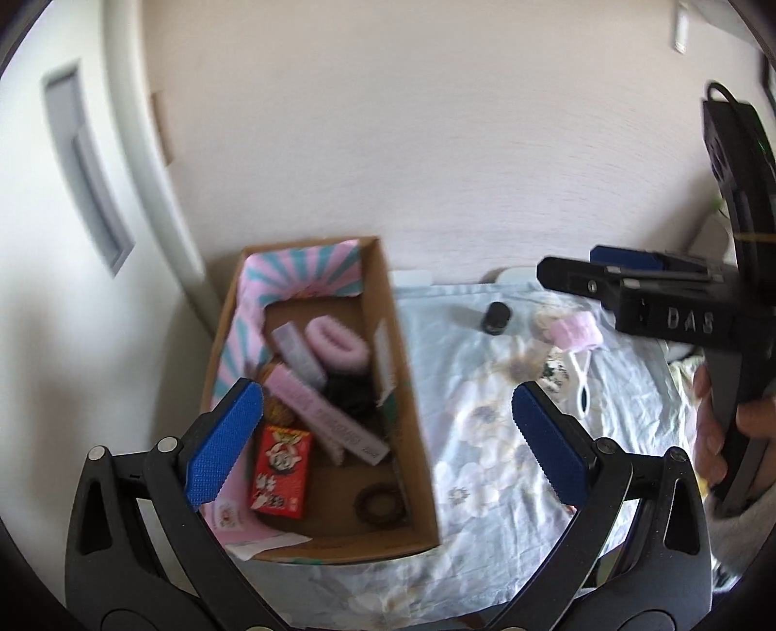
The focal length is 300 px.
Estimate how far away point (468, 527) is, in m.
0.219
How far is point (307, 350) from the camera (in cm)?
29.1
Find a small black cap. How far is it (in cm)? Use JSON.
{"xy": [495, 317], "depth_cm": 35.9}
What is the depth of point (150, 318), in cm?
23.9
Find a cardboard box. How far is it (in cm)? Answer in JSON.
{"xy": [410, 437], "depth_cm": 20.2}
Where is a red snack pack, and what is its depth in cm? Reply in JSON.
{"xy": [281, 471], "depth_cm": 21.9}
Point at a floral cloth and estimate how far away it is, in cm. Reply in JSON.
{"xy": [485, 460], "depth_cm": 26.7}
